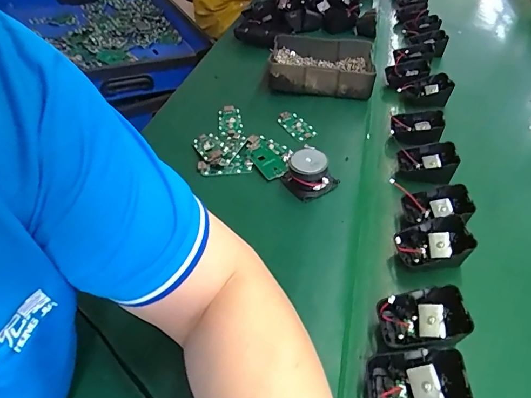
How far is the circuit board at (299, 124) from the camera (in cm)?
54.6
